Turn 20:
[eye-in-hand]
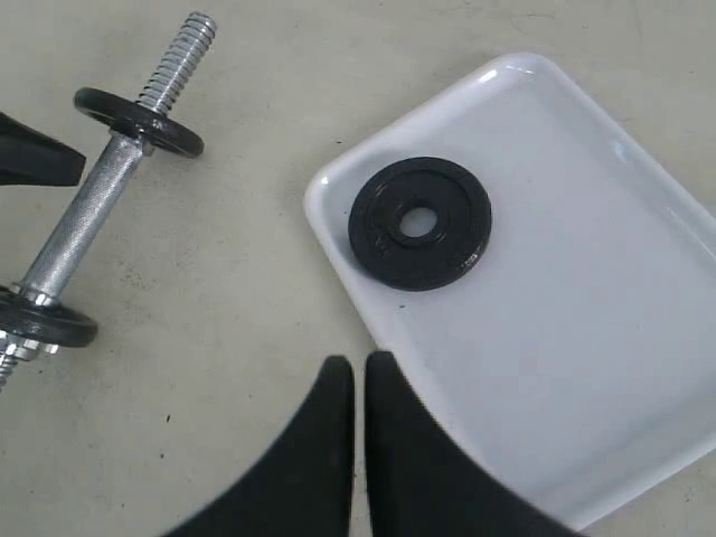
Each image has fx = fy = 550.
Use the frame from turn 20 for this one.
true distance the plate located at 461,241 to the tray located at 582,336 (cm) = 8.6
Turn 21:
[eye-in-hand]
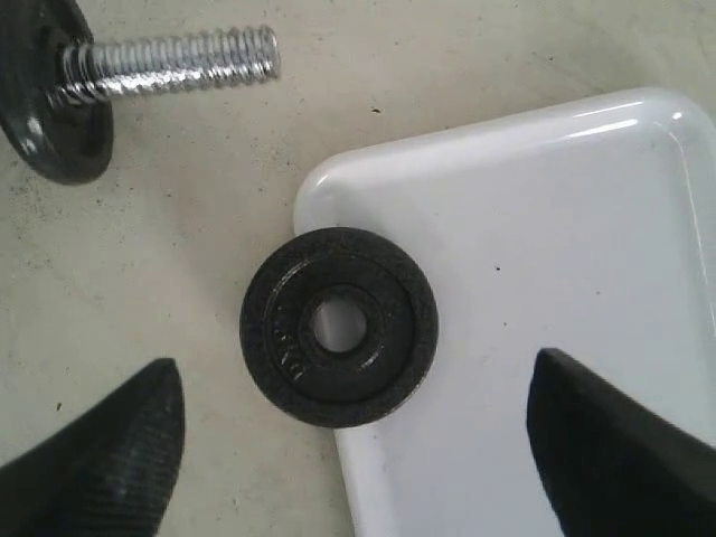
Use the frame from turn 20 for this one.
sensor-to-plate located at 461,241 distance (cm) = 33.7
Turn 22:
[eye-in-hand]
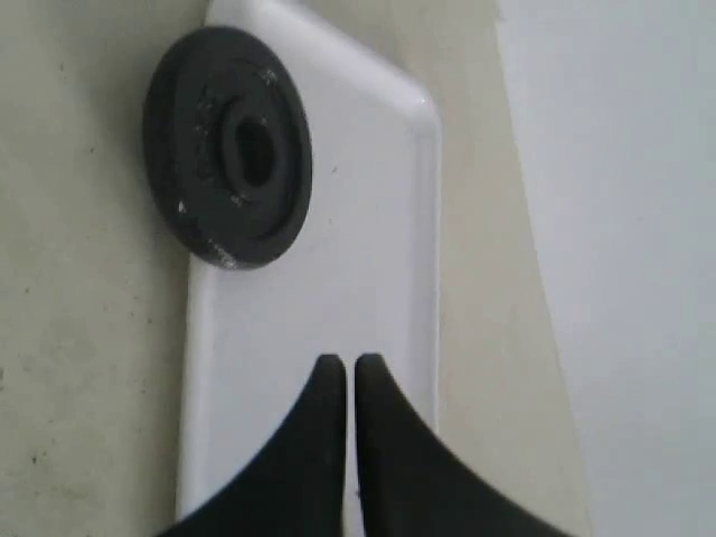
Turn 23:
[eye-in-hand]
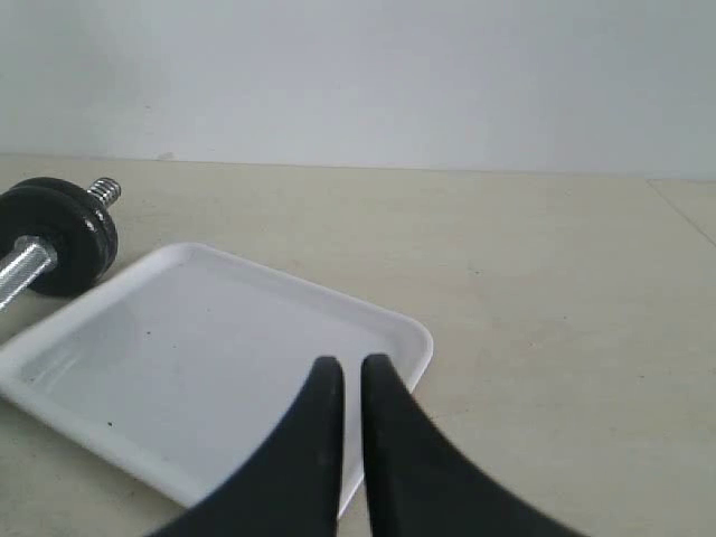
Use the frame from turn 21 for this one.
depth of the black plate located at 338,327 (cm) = 25.9
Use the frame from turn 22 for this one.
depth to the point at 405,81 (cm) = 35.8
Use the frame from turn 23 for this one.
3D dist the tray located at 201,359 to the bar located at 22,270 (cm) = 14.1
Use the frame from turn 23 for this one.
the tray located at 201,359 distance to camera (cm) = 38.0
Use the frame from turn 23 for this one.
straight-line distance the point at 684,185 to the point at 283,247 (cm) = 48.2
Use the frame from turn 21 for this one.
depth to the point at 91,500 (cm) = 8.3
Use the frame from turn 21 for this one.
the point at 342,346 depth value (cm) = 26.1
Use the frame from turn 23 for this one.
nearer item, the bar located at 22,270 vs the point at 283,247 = bar located at 22,270
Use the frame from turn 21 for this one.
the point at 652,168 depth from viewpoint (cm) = 26.0
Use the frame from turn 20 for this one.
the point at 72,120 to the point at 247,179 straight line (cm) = 20.1
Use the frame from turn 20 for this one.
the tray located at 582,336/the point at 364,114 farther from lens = point at 364,114
